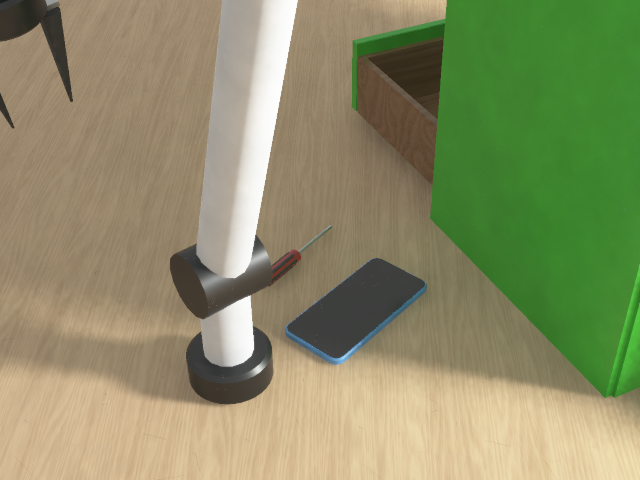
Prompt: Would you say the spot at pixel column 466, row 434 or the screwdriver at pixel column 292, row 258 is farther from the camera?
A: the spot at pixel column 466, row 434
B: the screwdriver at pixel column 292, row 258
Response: B

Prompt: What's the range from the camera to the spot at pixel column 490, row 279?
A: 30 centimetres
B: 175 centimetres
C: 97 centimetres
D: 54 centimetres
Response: C

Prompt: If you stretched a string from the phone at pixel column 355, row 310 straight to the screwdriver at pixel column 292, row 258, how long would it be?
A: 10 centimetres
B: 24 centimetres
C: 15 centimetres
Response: A

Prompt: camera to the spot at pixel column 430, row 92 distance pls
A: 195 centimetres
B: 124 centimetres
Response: B

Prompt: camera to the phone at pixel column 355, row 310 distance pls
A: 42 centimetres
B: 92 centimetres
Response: B

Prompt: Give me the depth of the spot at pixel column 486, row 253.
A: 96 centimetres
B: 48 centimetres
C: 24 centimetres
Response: A

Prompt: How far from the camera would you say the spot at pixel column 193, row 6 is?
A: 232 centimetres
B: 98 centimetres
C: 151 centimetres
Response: C

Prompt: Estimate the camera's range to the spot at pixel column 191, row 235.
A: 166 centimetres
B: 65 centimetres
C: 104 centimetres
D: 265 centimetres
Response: C

